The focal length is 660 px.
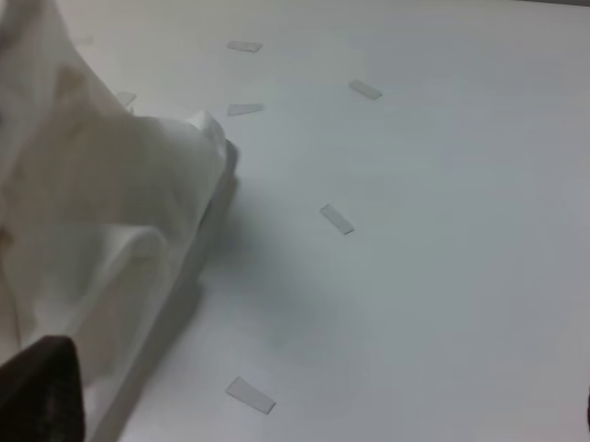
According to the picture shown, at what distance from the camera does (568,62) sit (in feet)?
1.910

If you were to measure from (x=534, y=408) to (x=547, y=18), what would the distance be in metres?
0.405

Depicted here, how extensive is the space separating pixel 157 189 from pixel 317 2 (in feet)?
1.100

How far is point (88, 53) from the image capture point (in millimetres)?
637

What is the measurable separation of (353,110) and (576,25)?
238 mm

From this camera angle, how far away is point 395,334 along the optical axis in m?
0.411

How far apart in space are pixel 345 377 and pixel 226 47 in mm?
362

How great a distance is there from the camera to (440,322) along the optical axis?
1.360 feet

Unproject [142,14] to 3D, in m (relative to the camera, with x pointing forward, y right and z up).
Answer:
(0.677, -0.154, 0.209)

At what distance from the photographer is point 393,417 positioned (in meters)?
0.376

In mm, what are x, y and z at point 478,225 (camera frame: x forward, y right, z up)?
(465, 129, -3)

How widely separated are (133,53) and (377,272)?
1.121ft

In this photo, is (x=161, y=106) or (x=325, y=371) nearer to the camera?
(x=325, y=371)

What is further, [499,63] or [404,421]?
[499,63]

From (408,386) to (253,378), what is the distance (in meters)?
0.091

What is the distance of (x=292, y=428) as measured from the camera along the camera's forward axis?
37.5 cm

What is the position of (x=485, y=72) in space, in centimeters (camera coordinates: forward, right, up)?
(58.1, 16.8, 13.1)

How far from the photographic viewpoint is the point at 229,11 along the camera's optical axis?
2.204 ft

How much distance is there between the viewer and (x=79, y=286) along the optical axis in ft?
1.275

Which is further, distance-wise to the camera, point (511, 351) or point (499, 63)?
point (499, 63)

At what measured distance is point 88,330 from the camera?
0.392 meters
